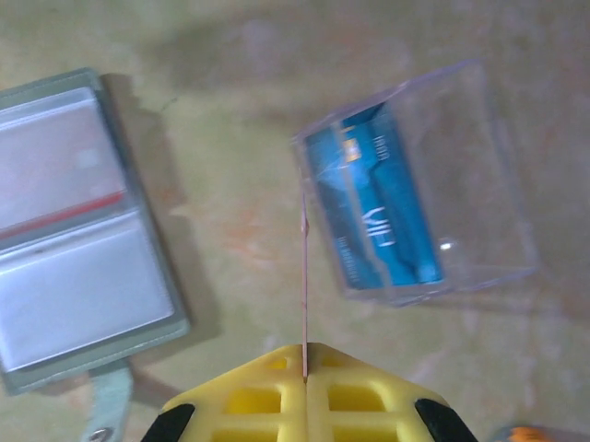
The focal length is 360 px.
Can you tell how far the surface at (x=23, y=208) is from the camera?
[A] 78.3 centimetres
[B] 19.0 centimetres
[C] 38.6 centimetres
[B] 19.0 centimetres
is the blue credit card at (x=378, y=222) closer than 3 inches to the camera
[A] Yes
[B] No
[B] No
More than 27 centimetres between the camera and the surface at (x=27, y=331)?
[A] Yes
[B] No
[B] No
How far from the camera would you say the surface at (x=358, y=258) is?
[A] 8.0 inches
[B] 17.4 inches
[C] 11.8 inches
[A] 8.0 inches
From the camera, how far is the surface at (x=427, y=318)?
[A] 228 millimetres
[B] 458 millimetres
[A] 228 millimetres
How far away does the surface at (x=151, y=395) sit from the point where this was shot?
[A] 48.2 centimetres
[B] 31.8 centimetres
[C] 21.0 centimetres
[C] 21.0 centimetres
